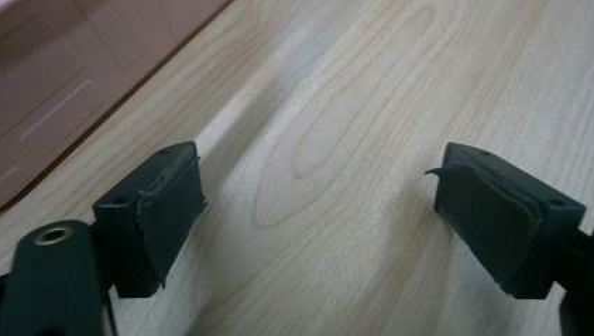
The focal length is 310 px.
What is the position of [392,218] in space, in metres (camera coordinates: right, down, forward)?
(0.032, 0.016, 0.101)

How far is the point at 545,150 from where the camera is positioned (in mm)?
112

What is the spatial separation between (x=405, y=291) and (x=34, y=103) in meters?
0.121

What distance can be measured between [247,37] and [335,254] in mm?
97

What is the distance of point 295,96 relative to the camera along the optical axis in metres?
0.120

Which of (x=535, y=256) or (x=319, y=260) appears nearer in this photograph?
(x=535, y=256)

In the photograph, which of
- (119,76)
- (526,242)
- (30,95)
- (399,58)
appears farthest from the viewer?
(399,58)

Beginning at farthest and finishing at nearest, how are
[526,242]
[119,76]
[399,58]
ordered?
[399,58], [119,76], [526,242]

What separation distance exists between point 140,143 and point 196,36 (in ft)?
0.177

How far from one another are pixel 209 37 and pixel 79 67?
0.055 metres

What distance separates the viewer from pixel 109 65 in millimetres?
101

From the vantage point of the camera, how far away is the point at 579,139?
114 millimetres

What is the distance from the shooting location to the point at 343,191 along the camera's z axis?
104 mm

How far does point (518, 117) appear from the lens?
0.117 metres

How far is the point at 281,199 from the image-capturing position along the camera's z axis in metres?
0.103

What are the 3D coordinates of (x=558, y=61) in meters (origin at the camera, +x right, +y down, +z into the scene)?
(0.111, -0.045, 0.129)

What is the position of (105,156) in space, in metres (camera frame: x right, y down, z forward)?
(-0.068, -0.004, 0.108)

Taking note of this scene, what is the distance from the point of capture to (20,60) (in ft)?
0.254

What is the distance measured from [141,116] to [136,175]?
5.4 cm

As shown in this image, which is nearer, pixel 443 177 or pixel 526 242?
pixel 526 242

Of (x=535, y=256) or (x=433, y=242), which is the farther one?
(x=433, y=242)

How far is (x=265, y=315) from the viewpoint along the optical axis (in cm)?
8.9
